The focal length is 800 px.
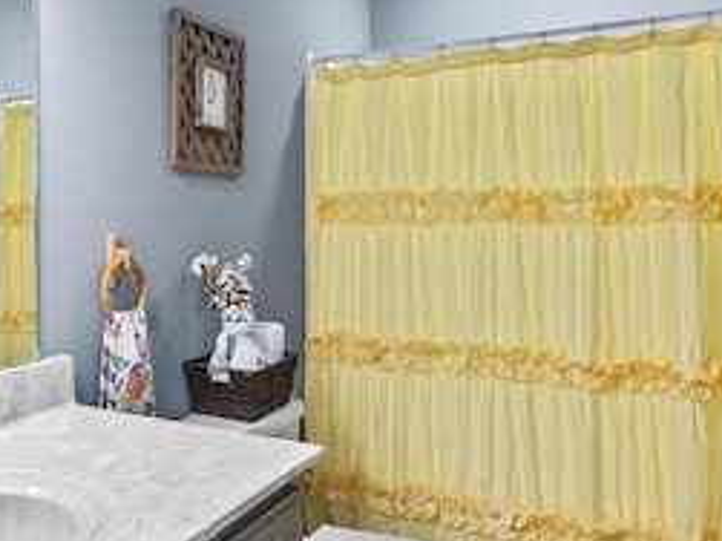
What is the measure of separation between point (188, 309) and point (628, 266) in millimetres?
1166

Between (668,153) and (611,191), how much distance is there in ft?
0.52

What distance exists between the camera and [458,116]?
2480mm

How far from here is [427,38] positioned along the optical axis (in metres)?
3.56

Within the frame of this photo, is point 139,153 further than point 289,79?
No

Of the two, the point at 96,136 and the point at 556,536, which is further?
the point at 556,536

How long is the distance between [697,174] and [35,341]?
1.71 meters

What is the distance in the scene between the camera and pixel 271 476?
48.3 inches

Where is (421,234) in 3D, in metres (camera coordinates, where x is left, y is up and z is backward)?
(-0.15, 0.11, -2.53)

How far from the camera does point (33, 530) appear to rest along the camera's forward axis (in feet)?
3.52

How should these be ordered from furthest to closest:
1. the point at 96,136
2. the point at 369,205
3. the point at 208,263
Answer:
the point at 369,205
the point at 208,263
the point at 96,136

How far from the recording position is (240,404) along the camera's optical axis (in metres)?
2.09

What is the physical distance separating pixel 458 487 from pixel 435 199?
33.1 inches

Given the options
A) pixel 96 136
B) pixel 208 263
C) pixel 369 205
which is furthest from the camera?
pixel 369 205

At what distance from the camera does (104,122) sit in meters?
1.77

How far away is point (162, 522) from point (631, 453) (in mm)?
1672

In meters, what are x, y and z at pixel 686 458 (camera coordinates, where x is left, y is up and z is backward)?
(-0.78, -0.47, -2.34)

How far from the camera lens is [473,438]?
2484 mm

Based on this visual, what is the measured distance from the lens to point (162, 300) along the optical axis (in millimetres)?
2030

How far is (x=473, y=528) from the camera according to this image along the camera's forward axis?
8.17ft

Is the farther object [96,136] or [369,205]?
[369,205]

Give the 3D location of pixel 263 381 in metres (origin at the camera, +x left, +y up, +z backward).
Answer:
(0.27, -0.29, -2.12)

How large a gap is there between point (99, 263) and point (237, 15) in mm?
1006
